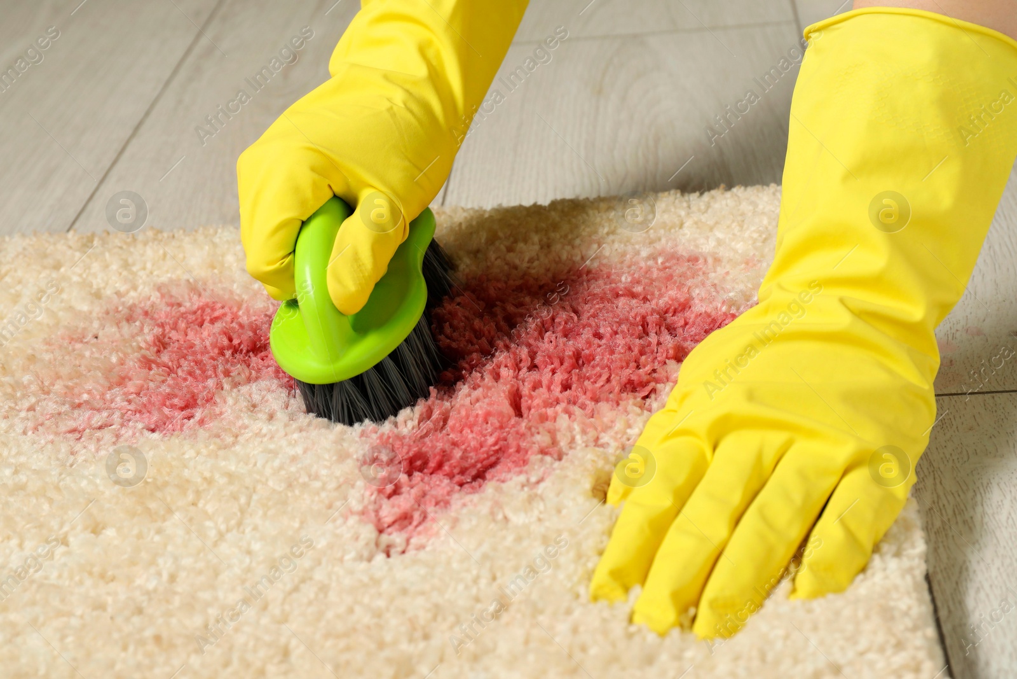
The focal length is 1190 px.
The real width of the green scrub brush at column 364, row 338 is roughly 7.6 cm.
